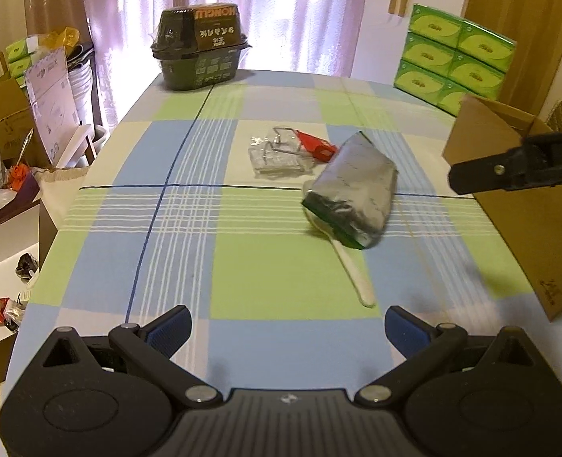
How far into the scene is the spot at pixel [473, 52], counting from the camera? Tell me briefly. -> 48.3 cm or so.
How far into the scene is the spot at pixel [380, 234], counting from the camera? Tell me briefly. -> 31.3 cm or so.
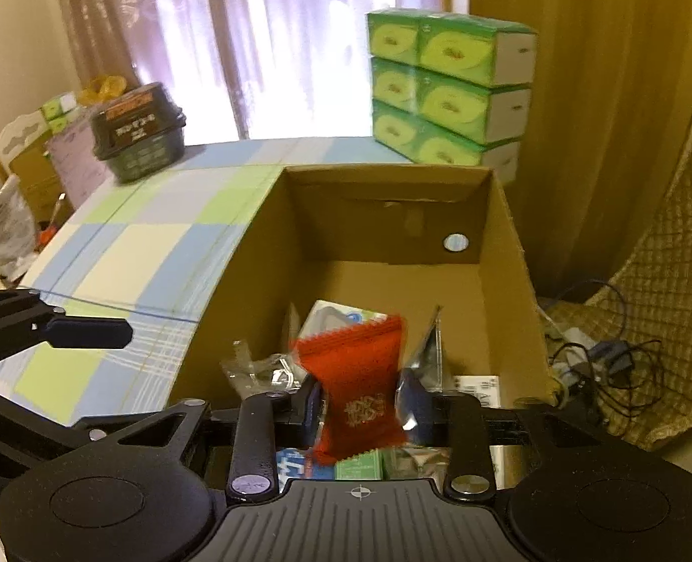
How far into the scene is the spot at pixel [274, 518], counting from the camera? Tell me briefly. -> 4.9 cm or so.
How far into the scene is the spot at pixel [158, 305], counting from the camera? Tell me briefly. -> 42.9 cm or so.
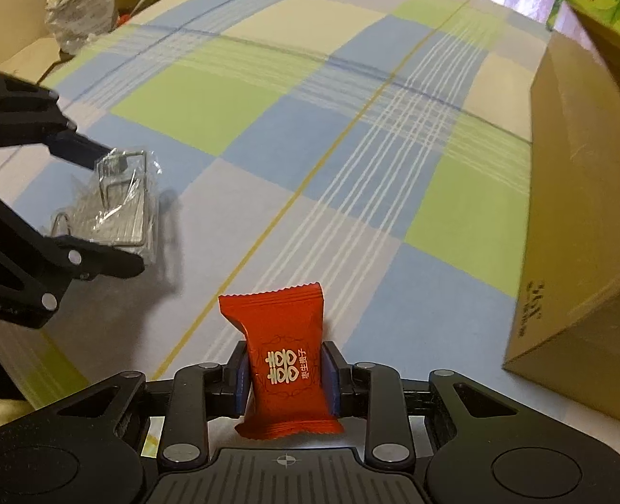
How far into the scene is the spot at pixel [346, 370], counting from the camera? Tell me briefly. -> 10.6 cm or so.
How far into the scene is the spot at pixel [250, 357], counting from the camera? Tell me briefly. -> 12.6 cm or so.
